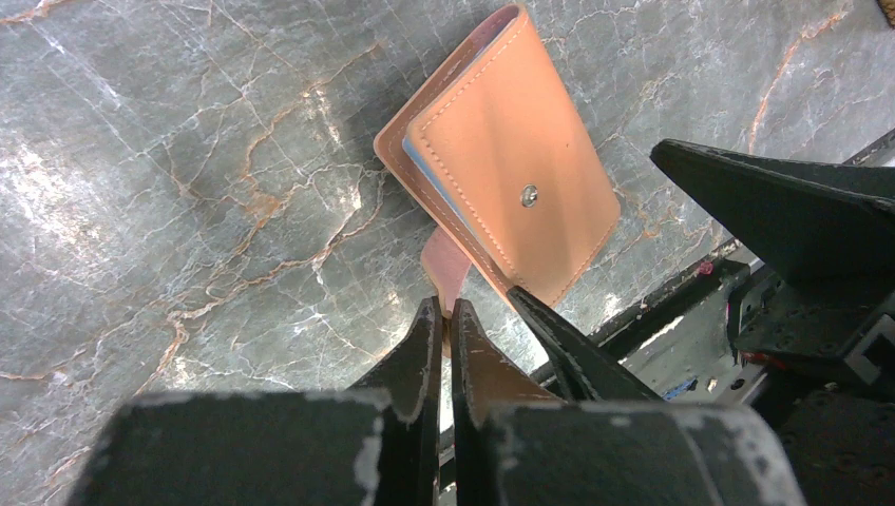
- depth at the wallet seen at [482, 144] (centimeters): 15.5
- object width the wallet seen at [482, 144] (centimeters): 7.0
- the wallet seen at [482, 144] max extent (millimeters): 103
